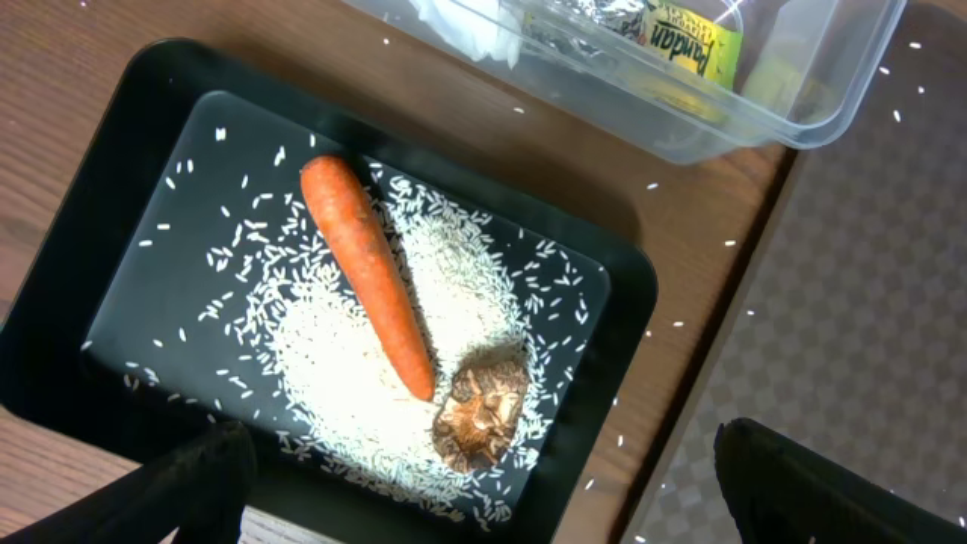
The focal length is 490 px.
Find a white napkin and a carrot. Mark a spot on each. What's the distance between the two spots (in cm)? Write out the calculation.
White napkin: pixel (481, 38), depth ≈ 24.4 cm
Carrot: pixel (337, 203), depth ≈ 23.9 cm
Difference across the image ≈ 10.9 cm
Depth difference = 24.4 − 23.9 = 0.5 cm
Total distance = √(difference across the image² + depth difference²) = √(10.9² + 0.5²) = 10.9 cm
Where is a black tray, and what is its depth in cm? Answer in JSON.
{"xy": [186, 89], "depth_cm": 25.0}
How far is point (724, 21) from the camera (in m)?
0.29
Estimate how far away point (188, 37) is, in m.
0.26
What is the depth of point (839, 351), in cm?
29.2
